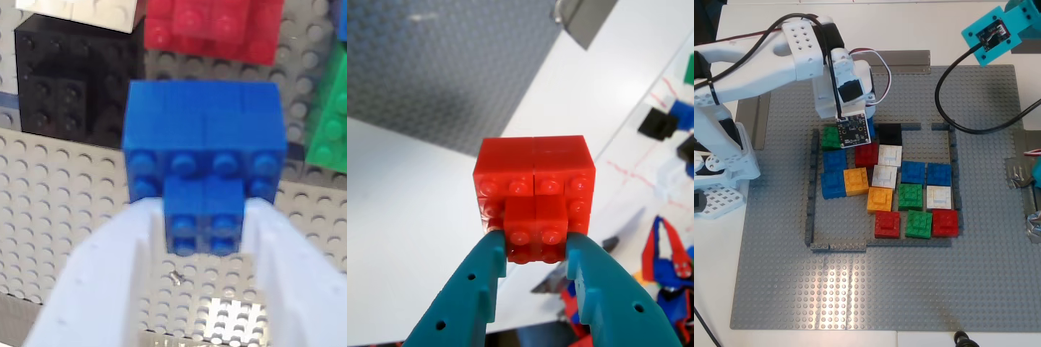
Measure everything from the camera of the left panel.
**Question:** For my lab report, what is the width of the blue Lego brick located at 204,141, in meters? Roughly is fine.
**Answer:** 0.03

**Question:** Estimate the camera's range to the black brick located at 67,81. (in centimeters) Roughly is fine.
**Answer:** 13

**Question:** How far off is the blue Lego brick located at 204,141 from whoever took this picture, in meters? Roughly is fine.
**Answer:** 0.11

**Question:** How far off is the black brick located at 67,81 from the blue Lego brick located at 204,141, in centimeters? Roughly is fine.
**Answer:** 4

